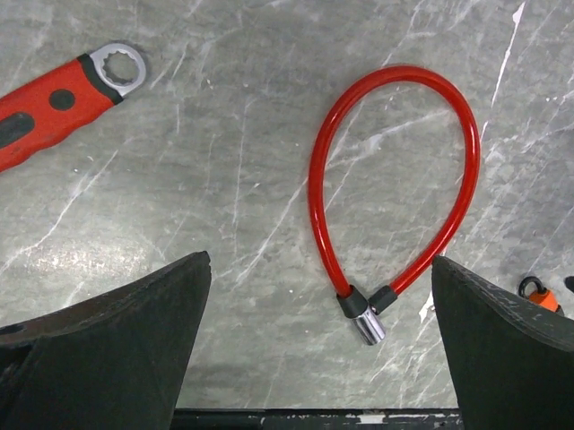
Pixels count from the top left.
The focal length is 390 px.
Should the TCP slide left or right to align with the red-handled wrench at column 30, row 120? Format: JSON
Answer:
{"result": "left"}
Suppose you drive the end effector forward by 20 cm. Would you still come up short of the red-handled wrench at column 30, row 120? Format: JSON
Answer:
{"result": false}
